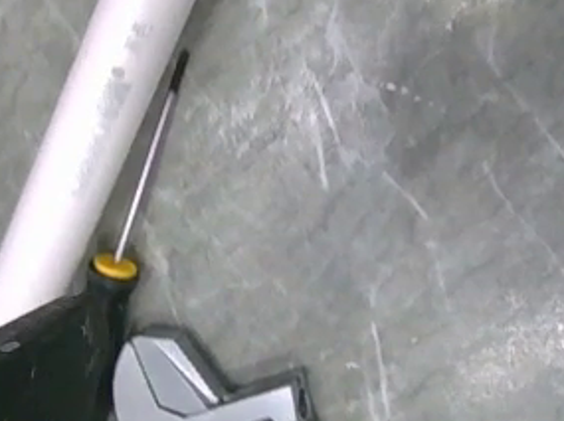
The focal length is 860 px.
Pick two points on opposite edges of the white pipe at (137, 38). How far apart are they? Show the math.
True size ≈ 2.4 cm
Opposite edges: (92, 19), (172, 53)
Apparent size = √((172 − 92)² + (53 − 19)²) = 87 px
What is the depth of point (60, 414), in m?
0.131
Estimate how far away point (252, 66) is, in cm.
27.2
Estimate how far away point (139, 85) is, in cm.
25.4
